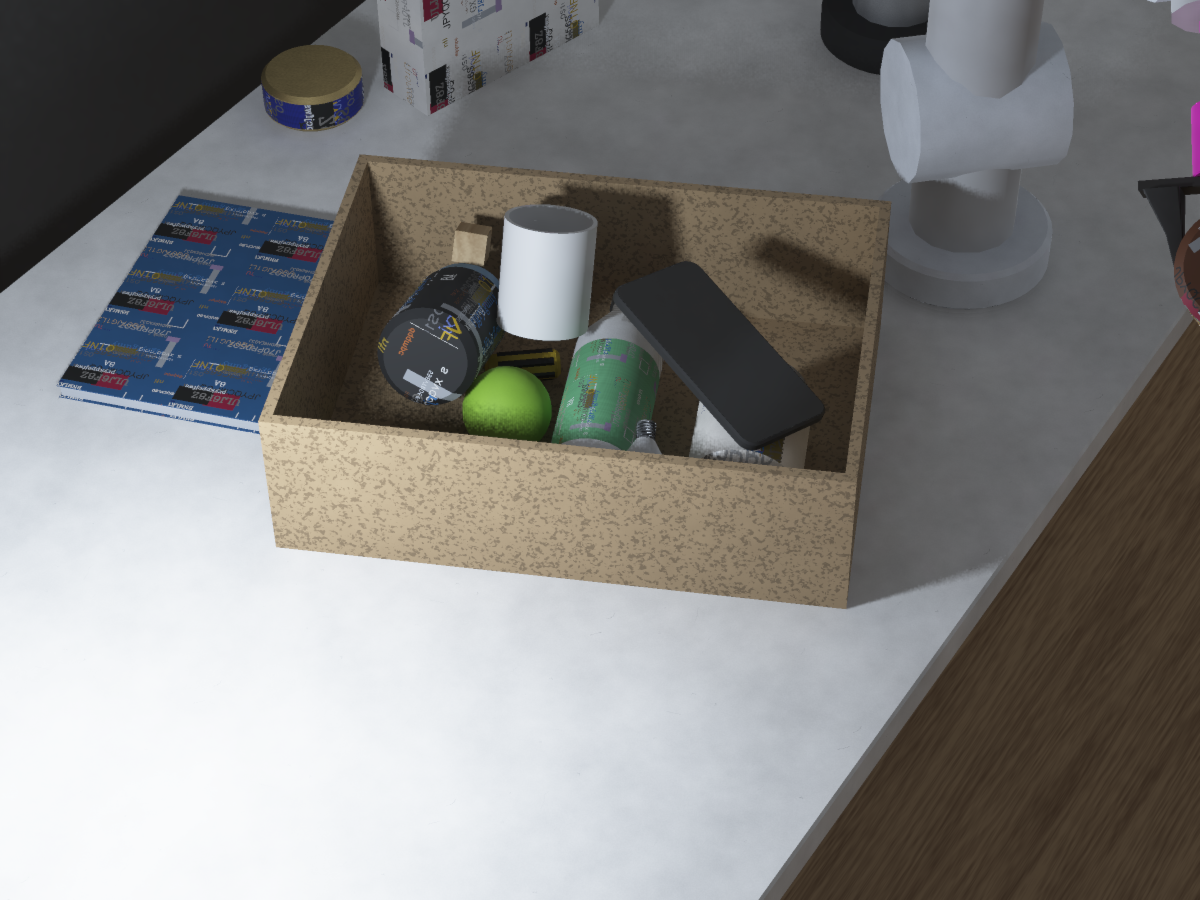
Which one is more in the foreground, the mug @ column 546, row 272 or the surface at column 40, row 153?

mug @ column 546, row 272

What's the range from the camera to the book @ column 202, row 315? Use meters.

1.93

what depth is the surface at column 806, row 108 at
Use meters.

2.14

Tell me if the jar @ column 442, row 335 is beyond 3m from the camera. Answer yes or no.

no

